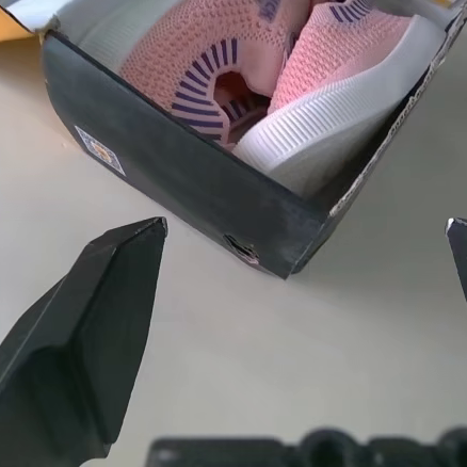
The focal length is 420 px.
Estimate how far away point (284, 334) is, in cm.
18.0
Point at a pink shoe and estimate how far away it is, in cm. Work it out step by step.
Location: (360, 57)
Opposite edges: (288, 61), (384, 120)
Apparent size = sqrt((384 - 288)^2 + (120 - 61)^2) = 113 px
Physical size: about 4.8 cm
Distance = focal length * physical size / apparent size = 420 * 4.8 / 113 = 17.8 cm
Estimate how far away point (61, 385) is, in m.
0.061
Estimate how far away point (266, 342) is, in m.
0.177
